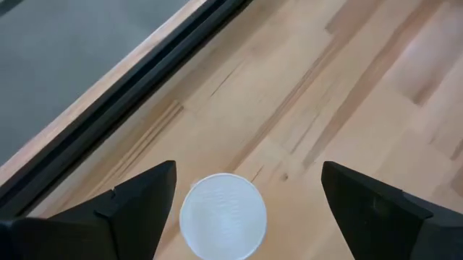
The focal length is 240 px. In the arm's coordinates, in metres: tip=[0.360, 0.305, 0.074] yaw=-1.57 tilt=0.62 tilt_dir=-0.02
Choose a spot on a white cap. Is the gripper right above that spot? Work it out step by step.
White cap: pixel (222, 215)
Where the gripper would land: (252, 175)
Gap right in the image ≈ -0.015 m
Gap up in the image ≈ -0.021 m
Image right, in the arm's axes = (cos(yaw), sin(yaw)) = (cos(-1.57), sin(-1.57)) = (0.001, -1.000)
Image up, in the arm's axes = (-sin(yaw), cos(yaw)) = (1.000, 0.001)
Move = gap right × image right + gap up × image up = -0.015 × (0.001, -1.000) + (-0.021) × (1.000, 0.001) = (-0.021, 0.015) m
Goal = tip + move = (0.360, 0.305) + (-0.021, 0.015) = (0.339, 0.320) m
Distance to move = √((-0.021)² + 0.015²) = 0.026 m
Lined up (within 0.02 m)? 0.026 ≥ 0.02, so no
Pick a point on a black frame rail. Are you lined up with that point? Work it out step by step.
Black frame rail: pixel (137, 79)
Where the gripper would land: (252, 175)
Gap right in the image ≈ -0.088 m
Gap up in the image ≈ 0.082 m
Image right, in the arm's axes = (cos(yaw), sin(yaw)) = (cos(-1.57), sin(-1.57)) = (0.001, -1.000)
Image up, in the arm's axes = (-sin(yaw), cos(yaw)) = (1.000, 0.001)
Move = gap right × image right + gap up × image up = -0.088 × (0.001, -1.000) + 0.082 × (1.000, 0.001) = (0.082, 0.088) m
Goal = tip + move = (0.360, 0.305) + (0.082, 0.088) = (0.442, 0.393) m
Distance to move = √(0.082² + 0.088²) = 0.120 m
Lined up (within 0.02 m)? 0.120 ≥ 0.02, so no
